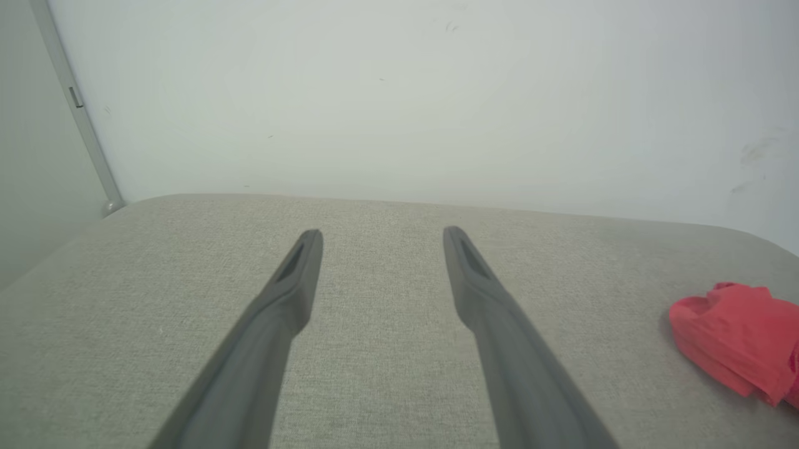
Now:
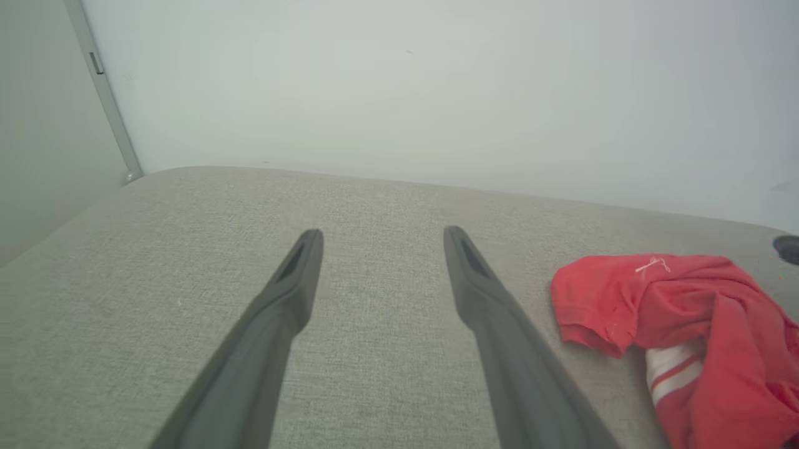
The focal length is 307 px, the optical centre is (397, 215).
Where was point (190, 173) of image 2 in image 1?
[170, 202]
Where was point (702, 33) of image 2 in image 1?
[650, 52]
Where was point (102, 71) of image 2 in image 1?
[82, 104]
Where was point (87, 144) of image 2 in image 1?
[67, 177]
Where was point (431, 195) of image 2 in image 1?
[403, 214]
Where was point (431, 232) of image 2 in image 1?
[402, 250]
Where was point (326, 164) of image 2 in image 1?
[306, 186]
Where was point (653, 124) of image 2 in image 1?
[612, 136]
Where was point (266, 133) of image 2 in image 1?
[246, 159]
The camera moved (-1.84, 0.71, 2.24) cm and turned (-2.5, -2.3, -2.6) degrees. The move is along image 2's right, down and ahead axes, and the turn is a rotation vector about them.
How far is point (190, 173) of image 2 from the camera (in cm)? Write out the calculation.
Match in image 1: (170, 202)
Lens distortion: small
Corrected for the turn = (170, 202) rotated by (2.5, 2.3, 2.6) degrees = (189, 179)
Parallax in y = 179 - 173 = 6 px, too small to triangulate
Depth by eye: about 43.7 cm
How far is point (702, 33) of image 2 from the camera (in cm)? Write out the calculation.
Match in image 1: (650, 52)
Lens distortion: too large to triangulate
Depth by eye: about 47.4 cm
